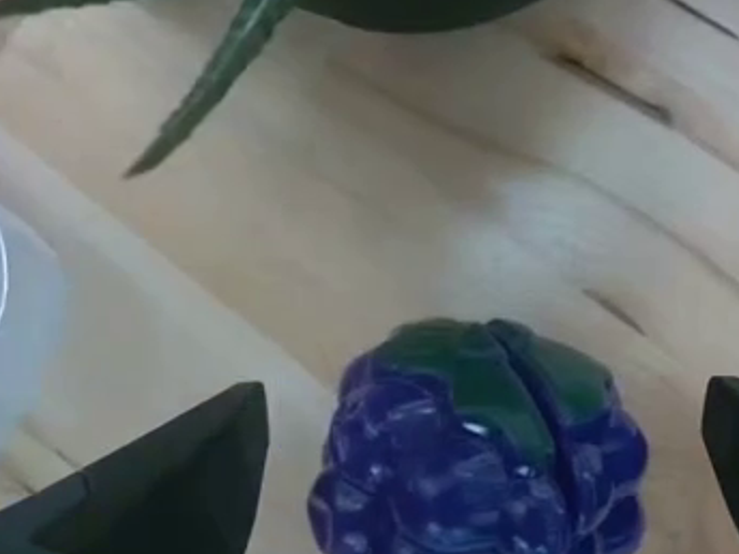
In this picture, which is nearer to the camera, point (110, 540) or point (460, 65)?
point (110, 540)

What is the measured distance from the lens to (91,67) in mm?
155

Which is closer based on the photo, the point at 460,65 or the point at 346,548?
the point at 346,548

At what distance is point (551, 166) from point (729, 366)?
0.164 feet

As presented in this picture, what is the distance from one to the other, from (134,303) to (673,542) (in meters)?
0.115

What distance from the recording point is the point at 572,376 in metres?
0.095

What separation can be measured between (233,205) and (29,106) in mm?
52

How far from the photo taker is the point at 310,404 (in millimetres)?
138

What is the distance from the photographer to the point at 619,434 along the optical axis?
0.307 ft

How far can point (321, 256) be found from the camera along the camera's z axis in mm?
140

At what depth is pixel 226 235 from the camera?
0.145 m

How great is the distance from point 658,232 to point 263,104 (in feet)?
0.273

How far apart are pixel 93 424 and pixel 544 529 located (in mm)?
99

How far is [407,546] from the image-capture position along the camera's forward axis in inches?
3.52

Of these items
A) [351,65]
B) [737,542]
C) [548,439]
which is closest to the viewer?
[548,439]

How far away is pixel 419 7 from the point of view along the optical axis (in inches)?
4.28

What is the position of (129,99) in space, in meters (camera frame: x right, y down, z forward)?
(-0.050, -0.038, 0.152)

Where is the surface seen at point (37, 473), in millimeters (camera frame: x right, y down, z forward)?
(-68, 40, 147)

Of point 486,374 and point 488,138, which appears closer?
point 486,374

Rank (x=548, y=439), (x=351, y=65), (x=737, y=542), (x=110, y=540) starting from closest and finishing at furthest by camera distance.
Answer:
(x=110, y=540)
(x=548, y=439)
(x=737, y=542)
(x=351, y=65)

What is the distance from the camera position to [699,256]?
4.98 inches

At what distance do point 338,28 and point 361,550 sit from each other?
10.2 cm

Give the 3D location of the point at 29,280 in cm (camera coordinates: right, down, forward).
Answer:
(-7.1, 0.1, 15.1)
